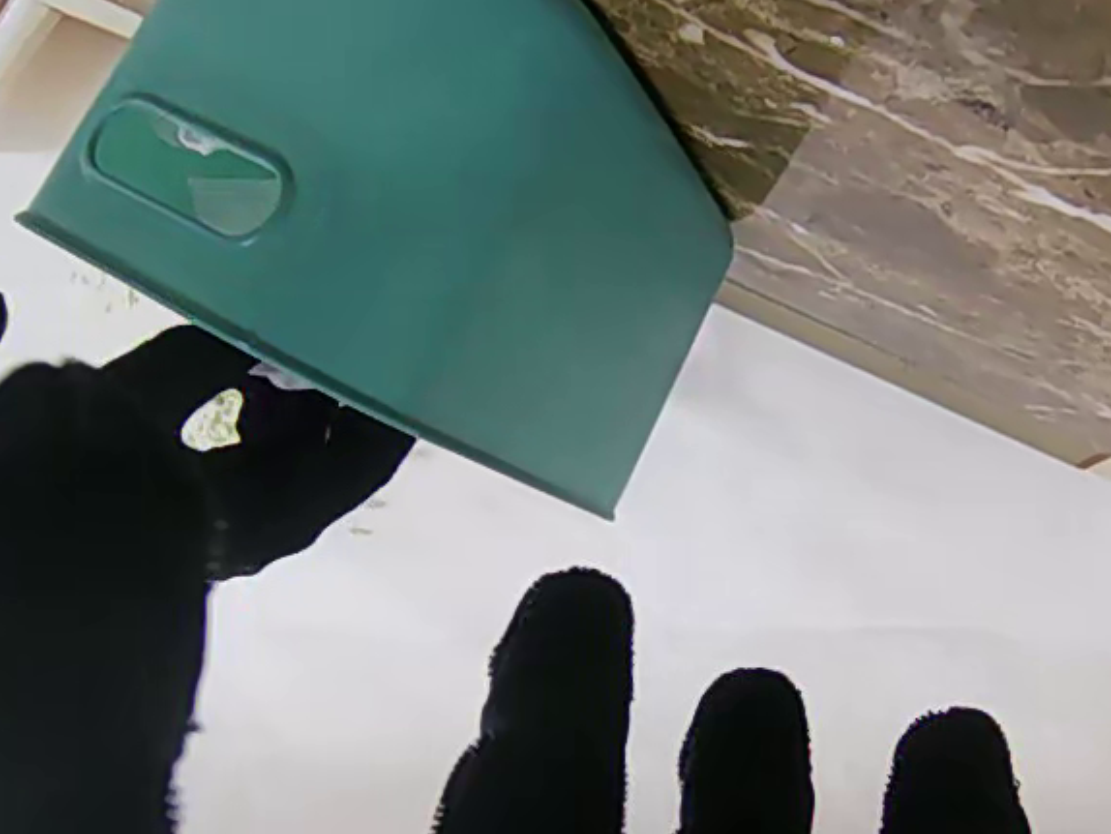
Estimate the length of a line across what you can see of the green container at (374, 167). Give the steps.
Physical size ≈ 23.9 cm
Edges: (144, 23), (703, 314)
Size in pixels = √((703 − 144)² + (314 − 23)²) = 630 px
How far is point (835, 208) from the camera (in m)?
0.396
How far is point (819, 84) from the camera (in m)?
0.304
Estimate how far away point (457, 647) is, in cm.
70.8
